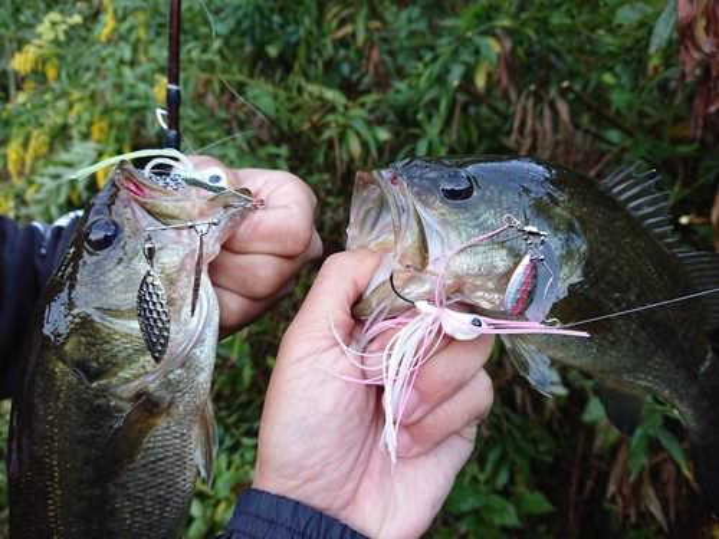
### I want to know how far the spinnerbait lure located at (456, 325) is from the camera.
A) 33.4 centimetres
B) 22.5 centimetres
A)

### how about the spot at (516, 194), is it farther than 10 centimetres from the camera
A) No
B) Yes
B)

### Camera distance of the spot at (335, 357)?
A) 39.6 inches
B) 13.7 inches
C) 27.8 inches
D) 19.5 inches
B)

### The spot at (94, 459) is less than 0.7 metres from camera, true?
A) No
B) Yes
B)

